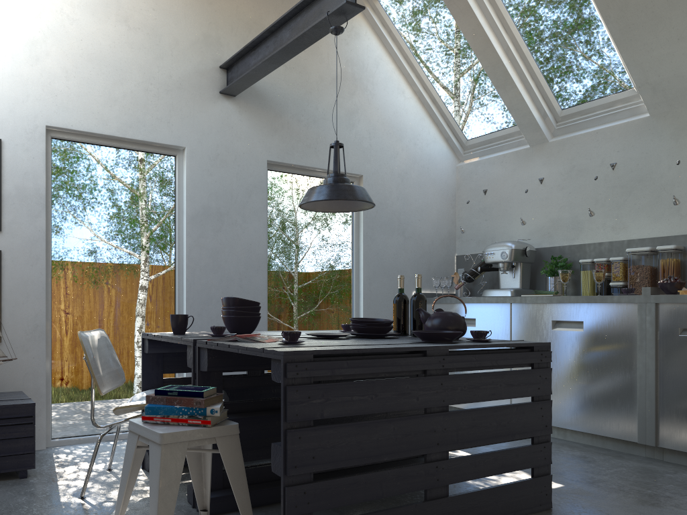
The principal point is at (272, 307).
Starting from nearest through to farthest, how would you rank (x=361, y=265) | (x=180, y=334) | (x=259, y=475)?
(x=259, y=475)
(x=180, y=334)
(x=361, y=265)

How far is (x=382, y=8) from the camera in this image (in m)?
5.14

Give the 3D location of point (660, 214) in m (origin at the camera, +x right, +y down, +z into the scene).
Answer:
(2.78, -0.66, 4.17)

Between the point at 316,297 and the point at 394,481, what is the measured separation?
2839 millimetres

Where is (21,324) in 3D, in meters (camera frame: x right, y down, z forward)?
(-1.60, 0.11, 3.77)

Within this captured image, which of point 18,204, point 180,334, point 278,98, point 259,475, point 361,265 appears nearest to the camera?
point 259,475

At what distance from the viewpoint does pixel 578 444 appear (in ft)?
13.6

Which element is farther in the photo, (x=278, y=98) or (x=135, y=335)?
(x=278, y=98)

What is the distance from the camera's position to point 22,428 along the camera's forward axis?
319 centimetres

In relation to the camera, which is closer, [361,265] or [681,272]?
[681,272]

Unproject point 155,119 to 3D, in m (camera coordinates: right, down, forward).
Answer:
(-0.81, -1.36, 4.23)

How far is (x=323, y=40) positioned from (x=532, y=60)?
1.68 meters

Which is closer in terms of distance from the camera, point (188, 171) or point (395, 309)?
point (395, 309)

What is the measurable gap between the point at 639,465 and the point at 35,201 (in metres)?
4.13

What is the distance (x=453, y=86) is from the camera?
17.4 ft

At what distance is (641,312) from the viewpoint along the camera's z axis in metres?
3.74

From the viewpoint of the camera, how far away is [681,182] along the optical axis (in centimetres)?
406

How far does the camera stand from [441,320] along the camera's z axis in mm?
2900

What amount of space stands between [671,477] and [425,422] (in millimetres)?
1986

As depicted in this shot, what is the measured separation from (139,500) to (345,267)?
117 inches

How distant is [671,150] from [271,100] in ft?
9.57

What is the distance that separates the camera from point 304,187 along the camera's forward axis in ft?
16.3

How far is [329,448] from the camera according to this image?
2139 mm
